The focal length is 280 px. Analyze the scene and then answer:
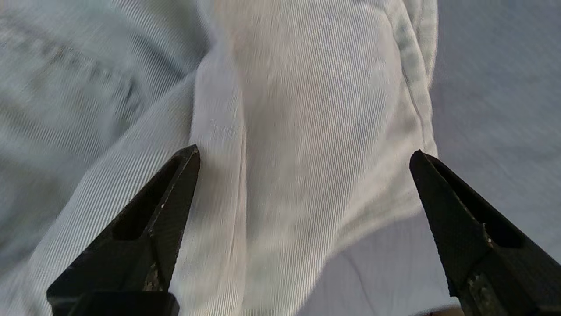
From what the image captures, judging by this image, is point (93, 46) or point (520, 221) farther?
point (520, 221)

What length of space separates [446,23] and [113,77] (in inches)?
9.25

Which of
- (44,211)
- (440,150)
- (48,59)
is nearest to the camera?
(48,59)

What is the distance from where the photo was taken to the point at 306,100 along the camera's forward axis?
0.15 m

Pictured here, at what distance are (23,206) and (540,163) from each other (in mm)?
442

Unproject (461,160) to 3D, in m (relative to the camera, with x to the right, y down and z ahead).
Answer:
(0.170, 0.001, 0.264)

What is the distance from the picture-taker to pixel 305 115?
0.488 ft

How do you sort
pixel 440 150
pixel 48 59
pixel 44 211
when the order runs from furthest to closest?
pixel 440 150 → pixel 44 211 → pixel 48 59

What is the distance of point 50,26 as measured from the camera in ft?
0.44

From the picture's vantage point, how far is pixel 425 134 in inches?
8.64

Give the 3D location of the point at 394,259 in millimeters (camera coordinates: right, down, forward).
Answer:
(120, 105, 297)

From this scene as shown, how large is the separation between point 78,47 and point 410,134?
0.703 feet

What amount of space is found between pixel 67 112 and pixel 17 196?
2.90 inches

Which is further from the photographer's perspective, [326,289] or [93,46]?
[326,289]

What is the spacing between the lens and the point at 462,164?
26.5 cm

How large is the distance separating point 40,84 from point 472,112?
0.31 meters

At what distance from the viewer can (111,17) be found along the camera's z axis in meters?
0.14

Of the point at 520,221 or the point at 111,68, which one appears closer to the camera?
the point at 111,68

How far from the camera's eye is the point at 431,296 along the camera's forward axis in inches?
12.92

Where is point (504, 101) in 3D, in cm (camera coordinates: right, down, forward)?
(20.1, -5.2, 25.1)

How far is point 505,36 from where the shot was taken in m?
0.23

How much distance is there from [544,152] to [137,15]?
36.7 cm

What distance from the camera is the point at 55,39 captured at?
0.448 feet
